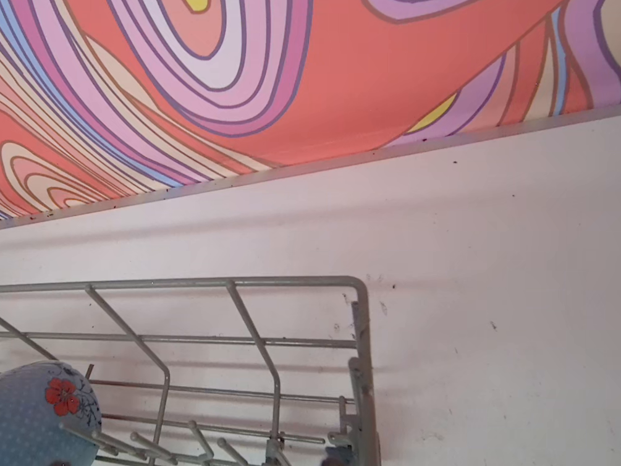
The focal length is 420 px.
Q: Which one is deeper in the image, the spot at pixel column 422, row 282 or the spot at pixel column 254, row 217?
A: The spot at pixel column 254, row 217 is deeper.
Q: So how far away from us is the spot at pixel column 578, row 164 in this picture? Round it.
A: Maybe 44 cm.
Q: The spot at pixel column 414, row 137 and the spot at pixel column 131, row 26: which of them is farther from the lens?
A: The more distant is the spot at pixel column 414, row 137.
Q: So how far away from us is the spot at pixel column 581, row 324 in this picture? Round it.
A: 35 cm.
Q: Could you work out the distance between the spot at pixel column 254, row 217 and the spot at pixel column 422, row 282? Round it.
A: Roughly 17 cm.
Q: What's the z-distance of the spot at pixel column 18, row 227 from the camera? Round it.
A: The depth is 51 cm.
